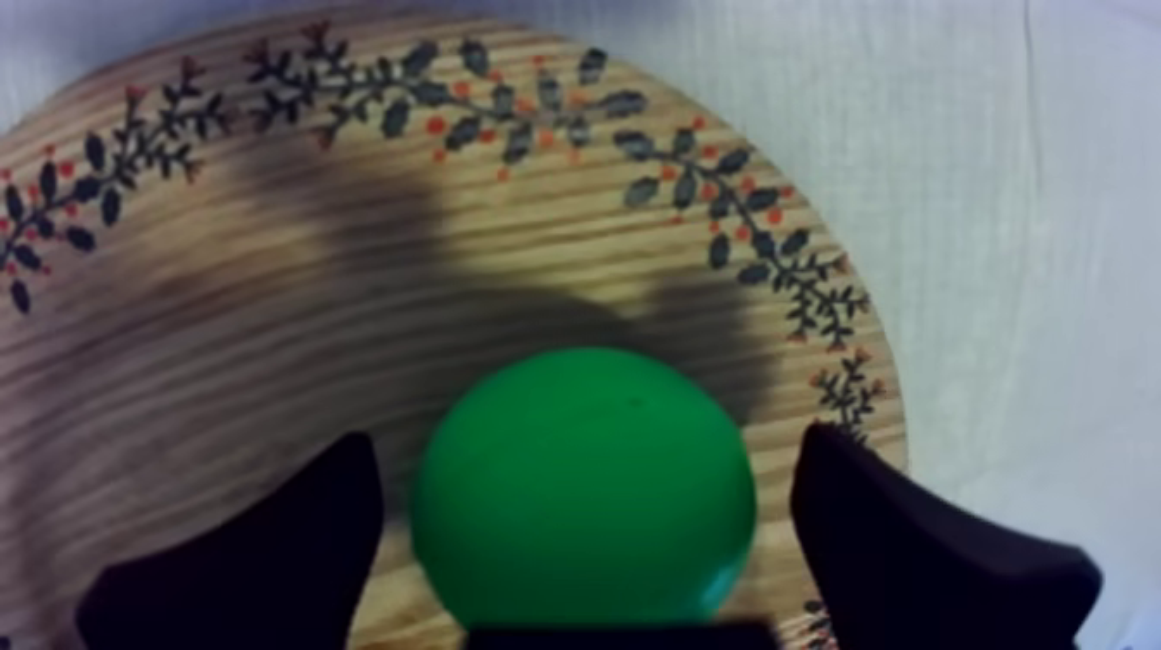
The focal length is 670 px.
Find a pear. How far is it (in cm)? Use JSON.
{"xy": [584, 486], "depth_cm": 10.7}
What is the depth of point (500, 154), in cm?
14.3
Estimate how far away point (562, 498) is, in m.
0.107
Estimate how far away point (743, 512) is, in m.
0.116
